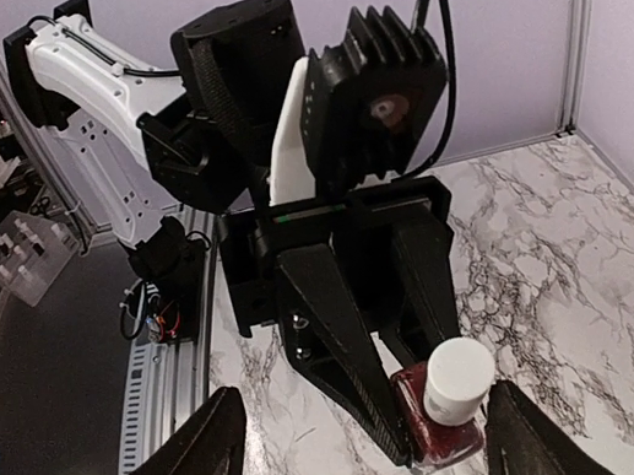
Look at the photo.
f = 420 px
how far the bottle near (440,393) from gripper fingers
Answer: That's about 19 mm.
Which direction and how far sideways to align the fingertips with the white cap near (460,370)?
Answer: It's 22 mm right.
